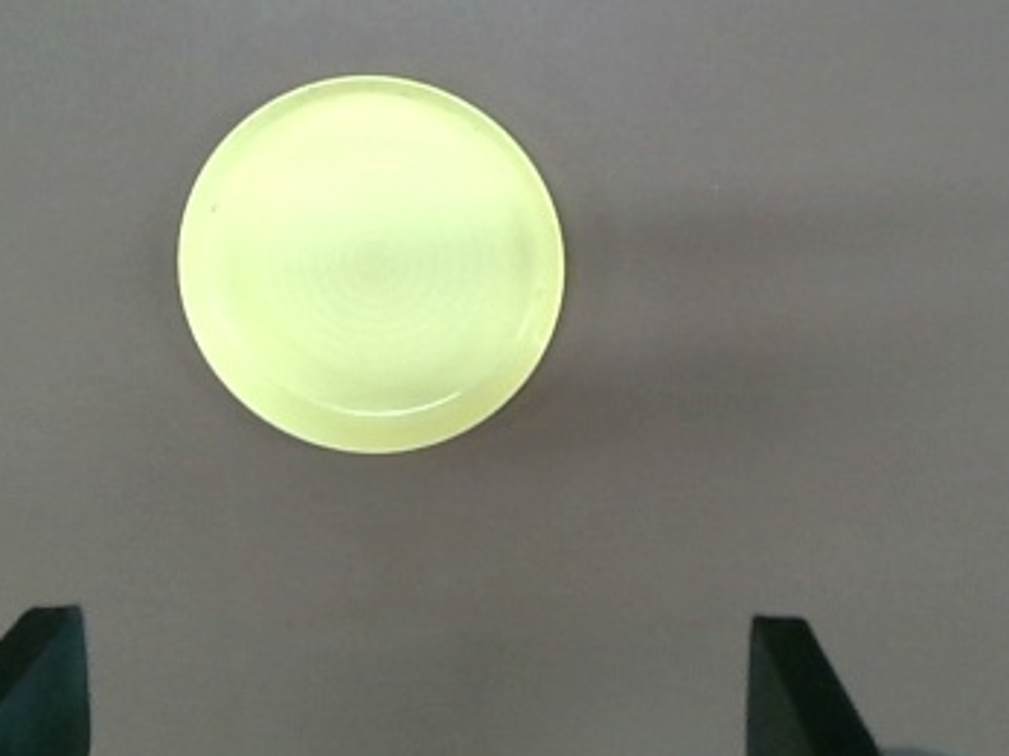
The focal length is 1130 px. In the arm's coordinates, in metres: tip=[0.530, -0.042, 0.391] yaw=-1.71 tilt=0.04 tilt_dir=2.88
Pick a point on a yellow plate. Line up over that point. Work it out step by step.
Yellow plate: at (373, 263)
Going straight down, the gripper lands at: (475, 227)
Gap right in the image ~ -0.050 m
Gap up in the image ~ -0.018 m
Image right, in the arm's axes = (cos(yaw), sin(yaw)) = (cos(-1.71), sin(-1.71)) = (-0.139, -0.990)
Image up, in the arm's axes = (-sin(yaw), cos(yaw)) = (0.990, -0.139)
Move = gap right * image right + gap up * image up = -0.050 * (-0.139, -0.990) + (-0.018) * (0.990, -0.139) = (-0.011, 0.052) m
New position = tip + move = (0.530, -0.042) + (-0.011, 0.052) = (0.519, 0.010) m
Length of the move = sqrt((-0.011)**2 + 0.052**2) = 0.053 m
Lined up already (within 0.02 m)? 0.053 >= 0.02, so no
